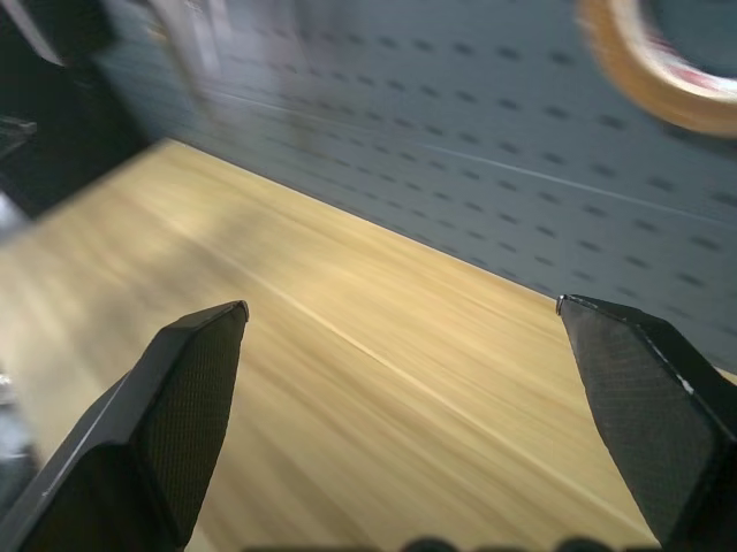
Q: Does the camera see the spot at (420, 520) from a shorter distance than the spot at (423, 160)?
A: yep
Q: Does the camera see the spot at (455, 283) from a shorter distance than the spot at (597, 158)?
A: nope
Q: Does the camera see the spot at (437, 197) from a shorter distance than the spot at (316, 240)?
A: yep
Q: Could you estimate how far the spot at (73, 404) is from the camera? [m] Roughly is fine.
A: Somewhere near 0.33 m.
